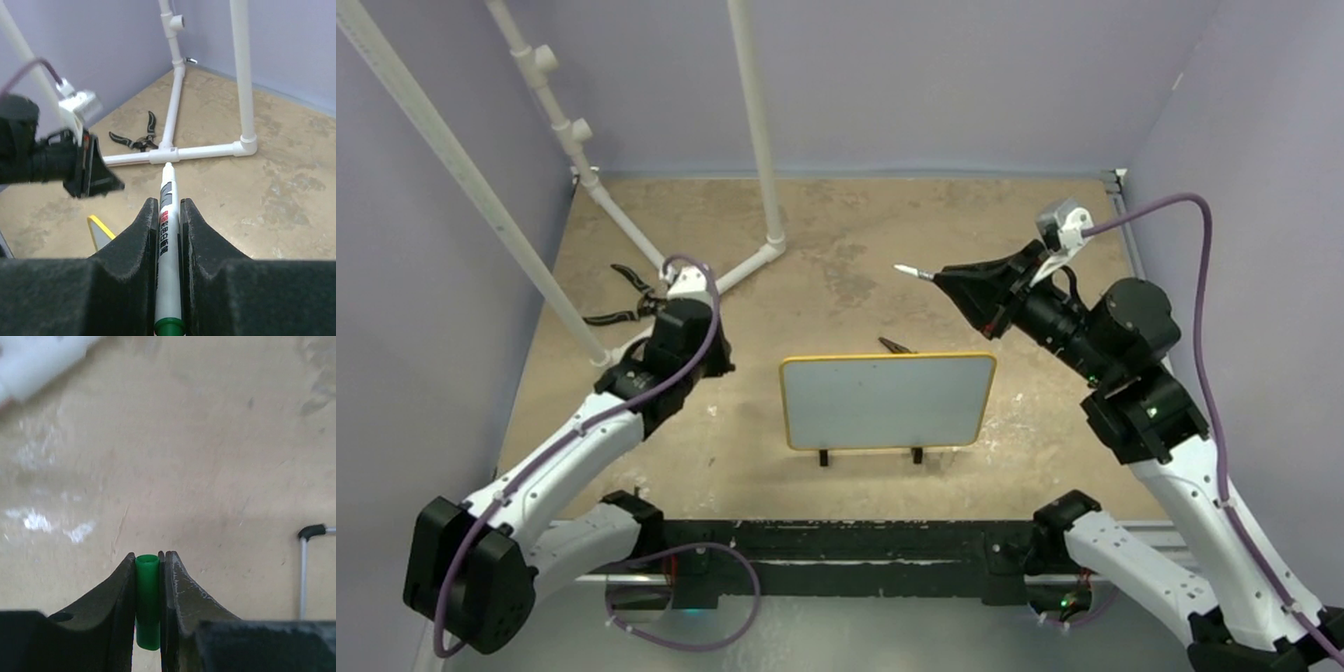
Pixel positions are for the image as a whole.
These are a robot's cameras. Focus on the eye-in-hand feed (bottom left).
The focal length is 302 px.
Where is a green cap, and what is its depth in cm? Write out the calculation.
Position in the image: (148, 602)
Opposite edges: (148, 554), (148, 650)
Apparent span = 650 − 554 = 96 px
Real span ≈ 4.1 cm
Depth = focal length × real span ÷ apparent span = 302 × 4.1 ÷ 96 = 12.9 cm
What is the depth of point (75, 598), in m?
0.244
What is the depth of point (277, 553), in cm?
27.8
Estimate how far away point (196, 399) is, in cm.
27.2
